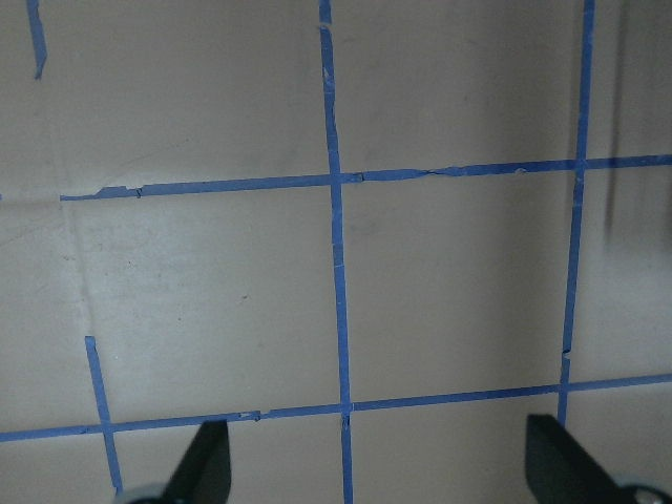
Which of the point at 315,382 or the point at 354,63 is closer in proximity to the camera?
the point at 354,63

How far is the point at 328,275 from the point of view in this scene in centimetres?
48.1

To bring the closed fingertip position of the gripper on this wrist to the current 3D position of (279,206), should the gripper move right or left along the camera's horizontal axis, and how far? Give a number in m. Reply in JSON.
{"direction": "left", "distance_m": 0.067}

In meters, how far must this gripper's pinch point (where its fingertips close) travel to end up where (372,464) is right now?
0.42

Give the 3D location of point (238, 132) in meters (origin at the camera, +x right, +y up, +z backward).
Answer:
(-0.090, 0.108, -0.442)

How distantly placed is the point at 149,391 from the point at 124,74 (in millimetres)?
305

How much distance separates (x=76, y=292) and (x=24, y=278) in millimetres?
48

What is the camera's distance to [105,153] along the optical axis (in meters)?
0.44

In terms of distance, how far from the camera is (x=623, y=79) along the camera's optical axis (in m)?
0.46

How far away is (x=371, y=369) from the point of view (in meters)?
0.51

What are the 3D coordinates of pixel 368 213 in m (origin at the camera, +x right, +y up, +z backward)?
(0.029, 0.037, -0.469)

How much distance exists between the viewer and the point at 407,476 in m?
0.54

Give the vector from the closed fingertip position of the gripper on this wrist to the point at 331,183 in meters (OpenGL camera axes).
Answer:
(-0.018, 0.122, -0.299)

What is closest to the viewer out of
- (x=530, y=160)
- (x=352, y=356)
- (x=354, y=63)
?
(x=354, y=63)

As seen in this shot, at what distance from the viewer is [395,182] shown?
1.520 feet

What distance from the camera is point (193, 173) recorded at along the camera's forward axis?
17.62 inches

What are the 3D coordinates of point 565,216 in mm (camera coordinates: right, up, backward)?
(225, 35, -484)

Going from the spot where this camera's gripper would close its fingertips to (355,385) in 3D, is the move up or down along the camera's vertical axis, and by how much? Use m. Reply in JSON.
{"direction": "down", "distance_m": 0.083}

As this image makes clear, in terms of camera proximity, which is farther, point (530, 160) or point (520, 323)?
point (520, 323)

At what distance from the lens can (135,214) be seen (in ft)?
1.49

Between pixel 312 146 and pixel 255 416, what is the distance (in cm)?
28.3

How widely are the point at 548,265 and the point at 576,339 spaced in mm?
92

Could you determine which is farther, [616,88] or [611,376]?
[611,376]

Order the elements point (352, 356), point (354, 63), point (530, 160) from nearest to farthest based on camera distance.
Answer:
point (354, 63), point (530, 160), point (352, 356)

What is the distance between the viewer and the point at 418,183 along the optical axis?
465mm

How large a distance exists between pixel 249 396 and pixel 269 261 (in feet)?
0.48

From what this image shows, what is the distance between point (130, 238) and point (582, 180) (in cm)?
43.7
